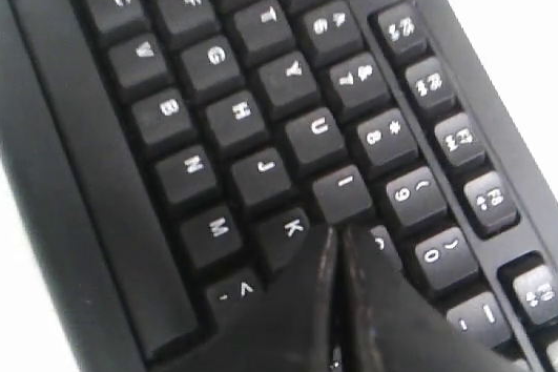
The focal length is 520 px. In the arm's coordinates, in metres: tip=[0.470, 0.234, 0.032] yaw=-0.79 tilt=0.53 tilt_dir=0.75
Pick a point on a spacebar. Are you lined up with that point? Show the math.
Spacebar: pixel (136, 245)
Spot straight below the gripper: (334, 281)
Offset right in the image ≈ -0.056 m
Offset up in the image ≈ 0.009 m
Image right, in the arm's axes = (cos(yaw), sin(yaw)) = (cos(-0.79), sin(-0.79)) = (0.704, -0.710)
Image up, in the arm's axes = (-sin(yaw), cos(yaw)) = (0.710, 0.704)
Move = offset right × image right + offset up × image up = -0.056 × (0.704, -0.710) + 0.009 × (0.710, 0.704) = (-0.033, 0.046) m
Goal = tip + move = (0.470, 0.234) + (-0.033, 0.046) = (0.437, 0.280) m
Distance to move = √((-0.033)² + 0.046²) = 0.057 m
Lined up (within 0.02 m)? 0.057 ≥ 0.02, so no
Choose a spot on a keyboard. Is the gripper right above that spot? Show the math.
Keyboard: pixel (224, 82)
Spot straight below the gripper: (334, 281)
Offset right in the image ≈ -0.034 m
Offset up in the image ≈ 0.056 m
Image right, in the arm's axes = (cos(yaw), sin(yaw)) = (cos(-0.79), sin(-0.79)) = (0.704, -0.710)
Image up, in the arm's axes = (-sin(yaw), cos(yaw)) = (0.710, 0.704)
Move = offset right × image right + offset up × image up = -0.034 × (0.704, -0.710) + 0.056 × (0.710, 0.704) = (0.016, 0.064) m
Goal = tip + move = (0.470, 0.234) + (0.016, 0.064) = (0.486, 0.298) m
Distance to move = √(0.016² + 0.064²) = 0.066 m
Lined up (within 0.02 m)? 0.066 ≥ 0.02, so no
